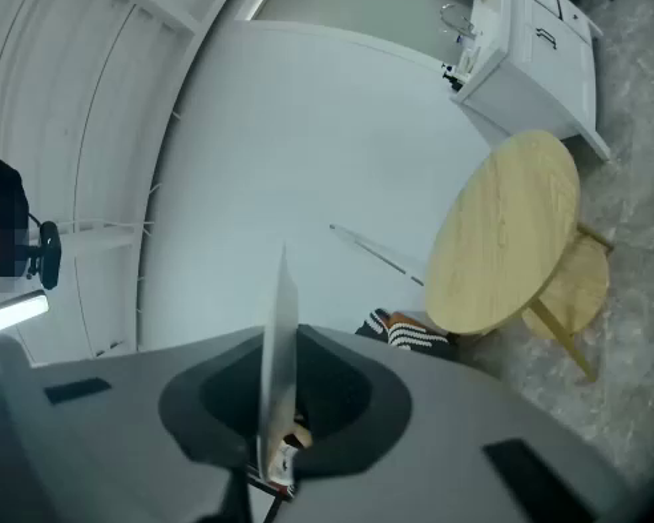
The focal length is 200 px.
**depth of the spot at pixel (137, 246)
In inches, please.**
56.5 in.

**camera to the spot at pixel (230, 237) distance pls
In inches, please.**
53.4 in.

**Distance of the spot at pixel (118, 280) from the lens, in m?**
1.507 m.

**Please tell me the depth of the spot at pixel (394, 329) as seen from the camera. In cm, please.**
110.8 cm.

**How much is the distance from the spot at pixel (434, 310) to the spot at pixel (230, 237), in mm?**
1319 mm.

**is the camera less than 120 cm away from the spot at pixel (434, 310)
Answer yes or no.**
Yes.

